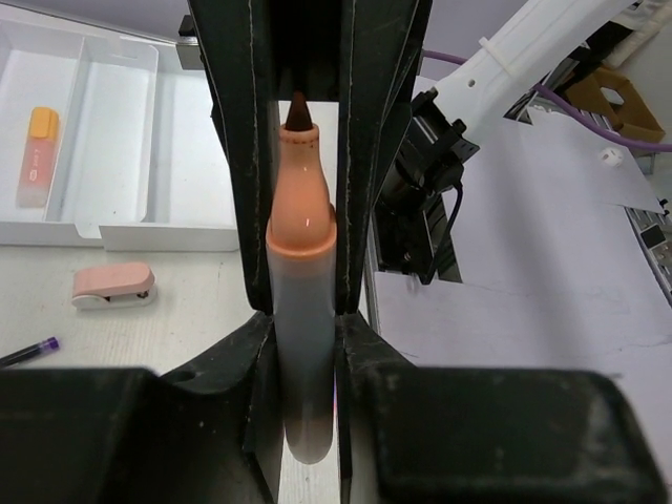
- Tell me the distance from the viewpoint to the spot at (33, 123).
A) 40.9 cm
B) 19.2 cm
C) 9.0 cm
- A
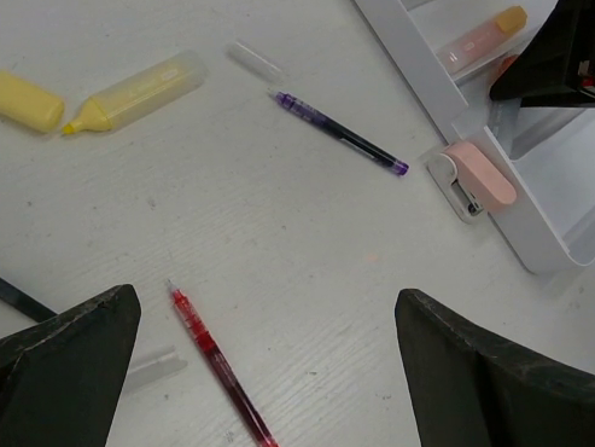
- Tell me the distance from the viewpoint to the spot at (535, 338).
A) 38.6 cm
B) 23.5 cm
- A
